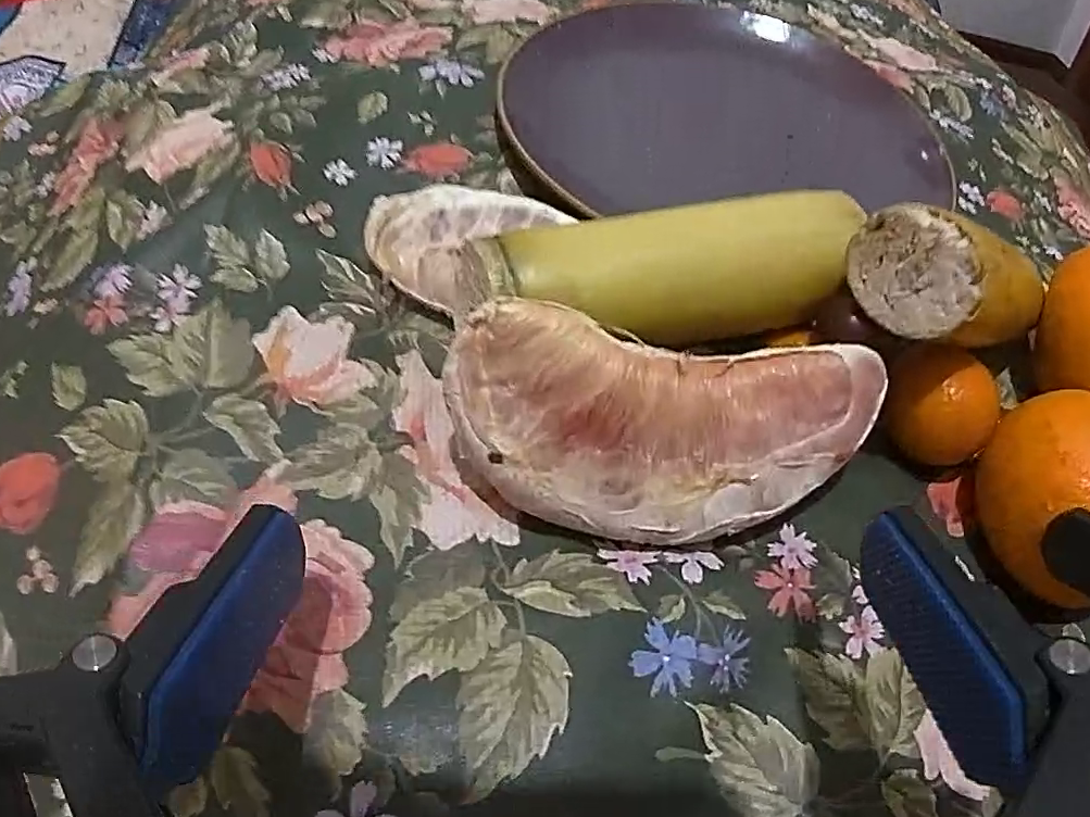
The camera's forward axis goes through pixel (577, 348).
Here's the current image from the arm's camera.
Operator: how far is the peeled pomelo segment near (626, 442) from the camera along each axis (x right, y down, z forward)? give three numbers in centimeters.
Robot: (0.9, 2.6, 14.1)
